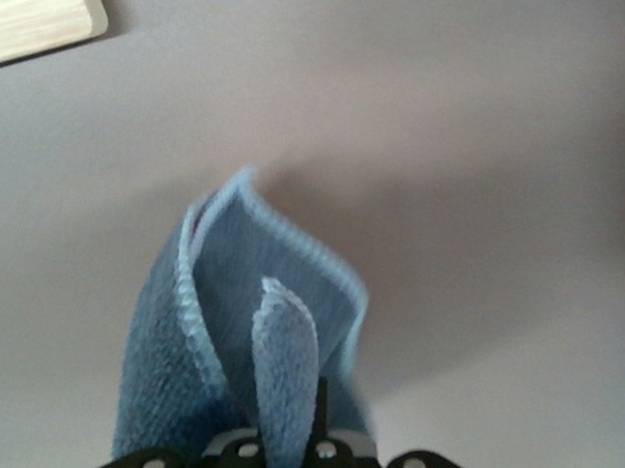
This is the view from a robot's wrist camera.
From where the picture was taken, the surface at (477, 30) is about 22cm away.
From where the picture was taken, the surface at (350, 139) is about 24cm away.
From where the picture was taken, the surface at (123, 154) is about 24cm away.
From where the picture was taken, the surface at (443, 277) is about 27cm away.
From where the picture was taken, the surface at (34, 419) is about 32cm away.
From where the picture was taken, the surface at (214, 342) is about 22cm away.
